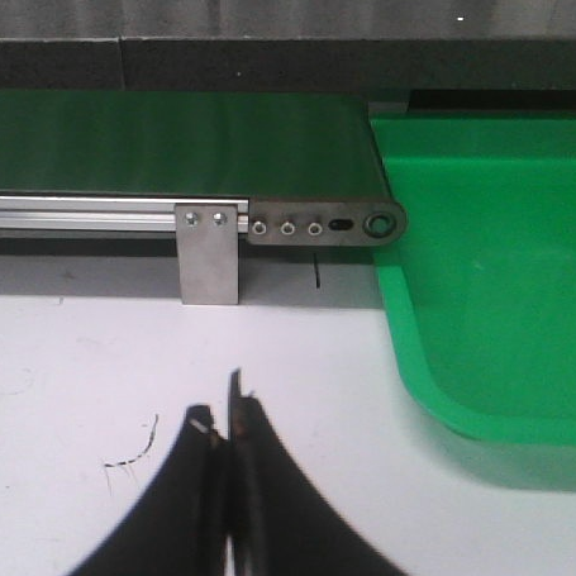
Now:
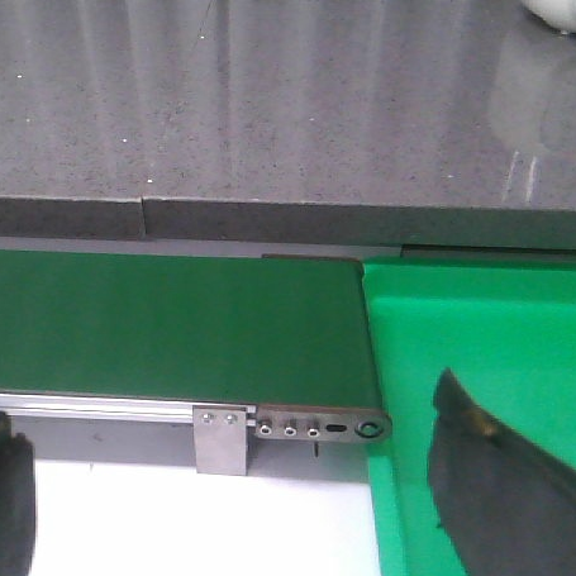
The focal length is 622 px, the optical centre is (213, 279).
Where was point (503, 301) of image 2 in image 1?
[520, 158]
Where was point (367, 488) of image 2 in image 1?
[379, 310]
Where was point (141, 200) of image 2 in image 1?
[119, 40]
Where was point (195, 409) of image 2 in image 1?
[178, 208]
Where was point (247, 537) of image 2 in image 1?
[239, 358]
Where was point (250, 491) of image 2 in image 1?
[242, 322]
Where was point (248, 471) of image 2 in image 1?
[241, 300]
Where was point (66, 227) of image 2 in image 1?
[37, 77]
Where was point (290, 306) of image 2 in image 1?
[287, 126]
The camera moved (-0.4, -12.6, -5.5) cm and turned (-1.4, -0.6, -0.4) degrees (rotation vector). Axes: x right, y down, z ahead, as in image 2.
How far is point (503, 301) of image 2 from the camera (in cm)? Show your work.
In image 1: (520, 158)
Lens distortion: small
Corrected for the turn = (520, 158) rotated by (1.4, 0.6, 0.4) degrees = (531, 144)
Shift in y = 144 - 301 = -157 px
Pixels from centre = 144 - 279 = -135 px
Depth = (focal length * move down - pixels from centre * move ahead) / shift = (622 * (-12.6) - (-135) * (-5.5)) / (-157) = (-7837.2 - 742.5) / (-157) = -8579.7 / (-157) = 54.6 cm
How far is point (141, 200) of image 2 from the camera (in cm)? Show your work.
In image 1: (119, 40)
Lens distortion: small
Corrected for the turn = (119, 40) rotated by (1.4, 0.6, 0.4) degrees = (127, 22)
Shift in y = 22 - 200 = -178 px
Pixels from centre = 22 - 279 = -257 px
Depth = (focal length * move down - pixels from centre * move ahead) / shift = (622 * (-12.6) - (-257) * (-5.5)) / (-178) = (-7837.2 - 1413.5) / (-178) = -9250.7 / (-178) = 52.0 cm
